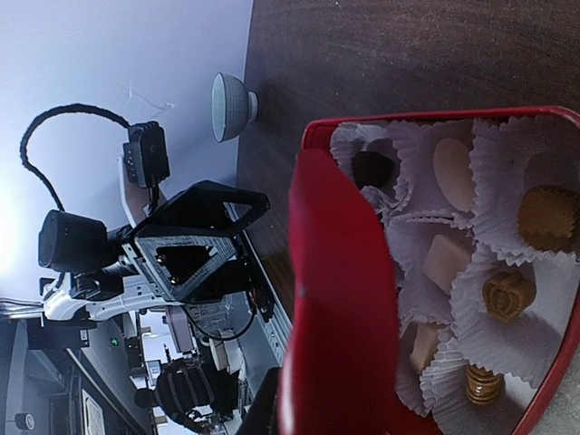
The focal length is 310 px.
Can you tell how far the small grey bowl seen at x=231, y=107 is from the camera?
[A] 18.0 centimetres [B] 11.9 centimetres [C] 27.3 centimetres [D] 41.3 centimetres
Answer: [D]
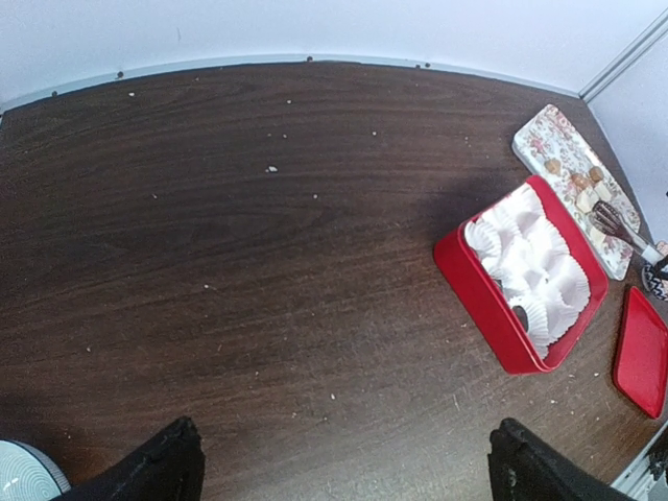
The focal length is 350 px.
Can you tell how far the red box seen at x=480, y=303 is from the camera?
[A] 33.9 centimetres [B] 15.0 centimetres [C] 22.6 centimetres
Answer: [A]
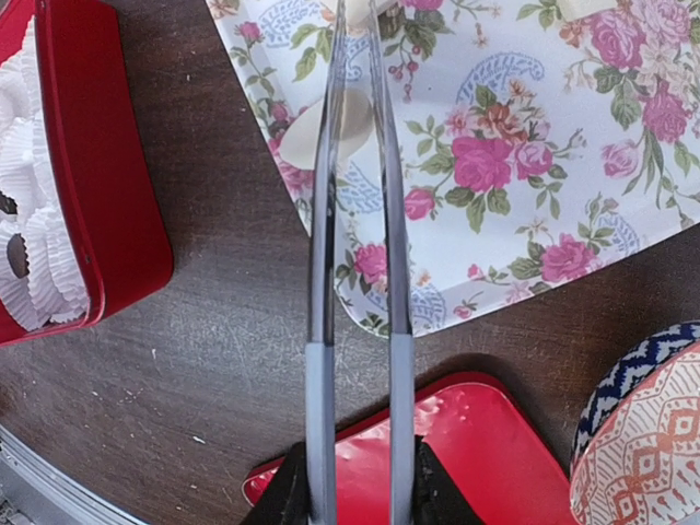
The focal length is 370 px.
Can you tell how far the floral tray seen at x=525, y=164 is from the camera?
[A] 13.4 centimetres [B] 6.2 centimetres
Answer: [A]
